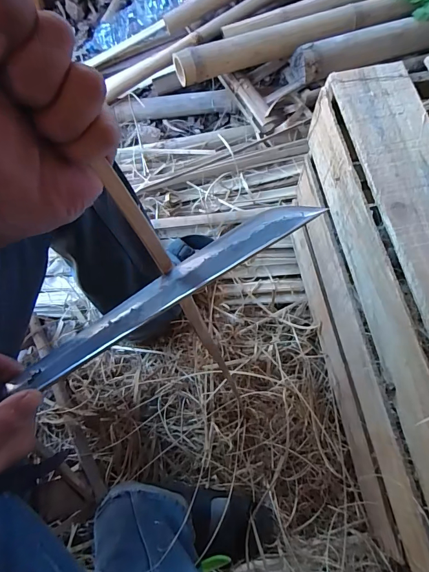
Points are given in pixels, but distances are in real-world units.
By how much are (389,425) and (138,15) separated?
1.211 metres

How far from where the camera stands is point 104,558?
1.513ft

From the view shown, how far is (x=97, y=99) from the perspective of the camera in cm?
17.3

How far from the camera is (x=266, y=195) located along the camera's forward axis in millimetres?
830

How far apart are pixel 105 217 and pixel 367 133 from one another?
1.119 ft

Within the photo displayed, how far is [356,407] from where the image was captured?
55.2cm

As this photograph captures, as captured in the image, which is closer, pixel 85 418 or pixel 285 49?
pixel 85 418

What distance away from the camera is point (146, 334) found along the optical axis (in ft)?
2.246

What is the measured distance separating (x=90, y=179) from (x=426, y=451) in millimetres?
400

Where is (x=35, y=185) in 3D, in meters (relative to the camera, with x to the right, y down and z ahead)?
(-0.091, -0.051, 0.186)

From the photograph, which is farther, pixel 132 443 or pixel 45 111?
pixel 132 443

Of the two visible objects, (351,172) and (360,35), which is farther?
(360,35)

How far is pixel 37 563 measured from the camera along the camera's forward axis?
33.2 centimetres

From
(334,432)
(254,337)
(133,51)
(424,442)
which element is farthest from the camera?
(133,51)

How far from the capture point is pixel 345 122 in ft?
1.440

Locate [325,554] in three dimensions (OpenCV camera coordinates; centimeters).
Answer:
(16.7, 40.2, 53.9)

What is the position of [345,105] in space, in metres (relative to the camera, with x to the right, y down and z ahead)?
(0.161, -0.220, 0.445)

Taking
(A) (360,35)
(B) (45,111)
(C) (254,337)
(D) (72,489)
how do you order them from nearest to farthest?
(B) (45,111), (D) (72,489), (C) (254,337), (A) (360,35)

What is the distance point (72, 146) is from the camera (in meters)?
0.185

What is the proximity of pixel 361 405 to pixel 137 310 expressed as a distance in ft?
1.308

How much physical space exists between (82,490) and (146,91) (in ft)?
3.135

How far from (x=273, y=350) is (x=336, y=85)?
44.5cm

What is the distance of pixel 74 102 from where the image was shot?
0.170m
